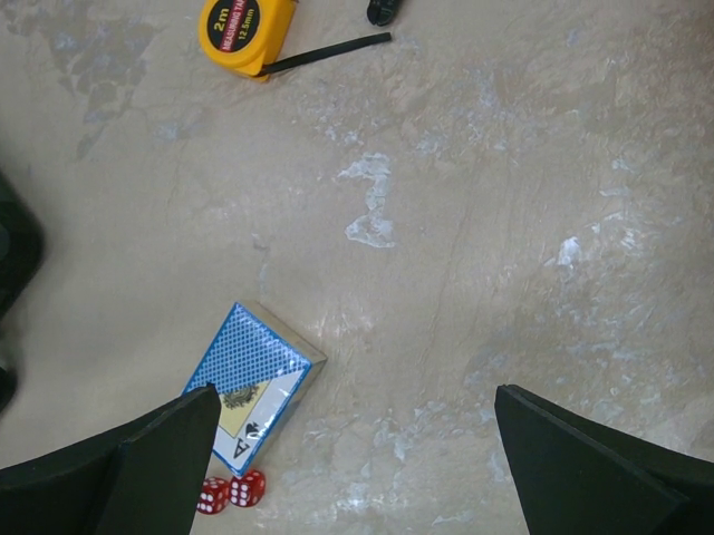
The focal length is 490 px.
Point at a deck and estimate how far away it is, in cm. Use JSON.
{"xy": [256, 373], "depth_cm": 29.8}
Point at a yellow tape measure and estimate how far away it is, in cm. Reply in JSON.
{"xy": [243, 29], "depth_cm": 30.6}
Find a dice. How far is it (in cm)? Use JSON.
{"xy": [231, 490], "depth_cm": 30.7}
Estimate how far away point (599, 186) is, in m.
0.257
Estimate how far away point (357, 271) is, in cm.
30.1
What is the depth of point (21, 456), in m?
0.393
